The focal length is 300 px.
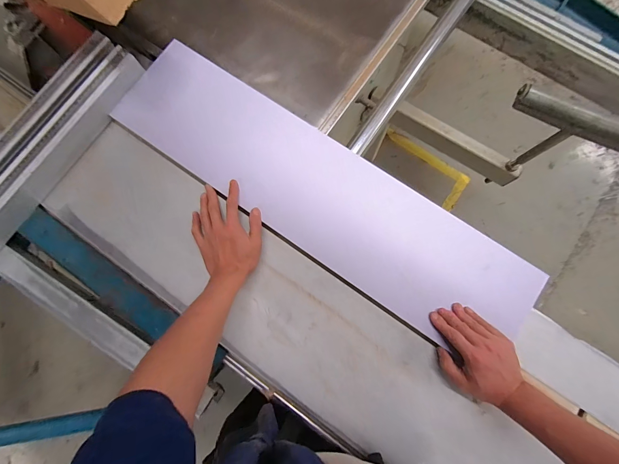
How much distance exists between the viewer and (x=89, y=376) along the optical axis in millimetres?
1279

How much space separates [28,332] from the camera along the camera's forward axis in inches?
50.96

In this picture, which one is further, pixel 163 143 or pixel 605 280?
pixel 605 280

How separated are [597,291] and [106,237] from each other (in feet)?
5.789

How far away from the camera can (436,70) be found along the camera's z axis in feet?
4.608

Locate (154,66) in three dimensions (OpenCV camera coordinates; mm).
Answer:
(-306, -327, 589)

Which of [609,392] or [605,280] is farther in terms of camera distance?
[605,280]

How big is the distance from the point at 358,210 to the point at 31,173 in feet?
1.939

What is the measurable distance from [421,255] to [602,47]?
0.719 m

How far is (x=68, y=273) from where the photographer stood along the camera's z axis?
1.850ft

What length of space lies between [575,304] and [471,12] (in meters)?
1.232

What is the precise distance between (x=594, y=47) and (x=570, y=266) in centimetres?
94.3

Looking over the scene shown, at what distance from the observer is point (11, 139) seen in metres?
0.530

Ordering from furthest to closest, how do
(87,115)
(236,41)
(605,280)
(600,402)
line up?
1. (605,280)
2. (236,41)
3. (87,115)
4. (600,402)

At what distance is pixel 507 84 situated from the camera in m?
1.490

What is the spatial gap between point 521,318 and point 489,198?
0.986 metres

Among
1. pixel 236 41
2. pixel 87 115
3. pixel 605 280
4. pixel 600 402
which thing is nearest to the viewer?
pixel 600 402

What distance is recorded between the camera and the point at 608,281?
4.177 feet

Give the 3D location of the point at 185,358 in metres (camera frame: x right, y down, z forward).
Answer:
(-0.145, 0.148, 0.349)

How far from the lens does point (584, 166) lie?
4.410 ft

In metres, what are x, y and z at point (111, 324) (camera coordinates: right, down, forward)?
(-0.356, 0.167, 0.537)

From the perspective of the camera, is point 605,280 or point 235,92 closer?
point 235,92

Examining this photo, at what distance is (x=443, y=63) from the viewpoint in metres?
1.399
